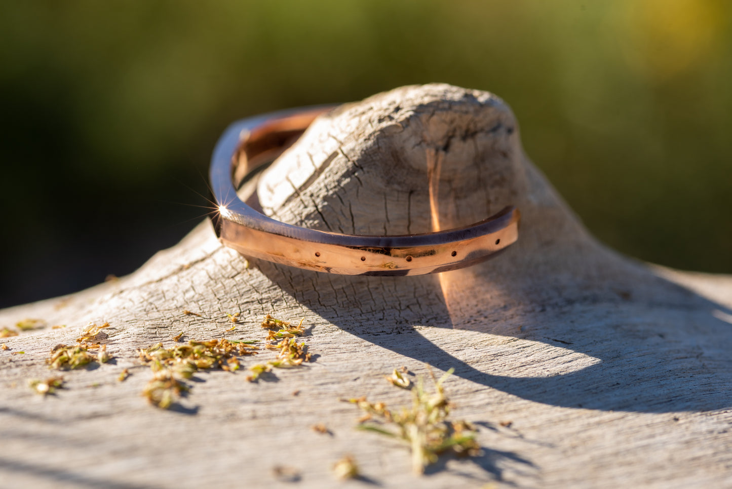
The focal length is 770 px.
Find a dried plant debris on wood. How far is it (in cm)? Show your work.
Position in the image: (422, 424)
Endpoints: (345, 400), (477, 442)
Apparent size = sqrt((477 - 345)**2 + (442 - 400)**2) = 139 px
Real size ~ 2.2 cm
Distance = focal length * real size / apparent size = 770 * 2.2 / 139 = 12.2 cm
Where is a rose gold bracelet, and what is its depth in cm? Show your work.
Position in the image: (328, 245)
Endpoints: (209, 174), (488, 258)
Apparent size = sqrt((488 - 209)**2 + (258 - 174)**2) = 291 px
Real size ~ 5.6 cm
Distance = focal length * real size / apparent size = 770 * 5.6 / 291 = 14.8 cm
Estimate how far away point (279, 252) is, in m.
0.145
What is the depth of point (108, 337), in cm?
14.4
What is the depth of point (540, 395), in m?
0.135
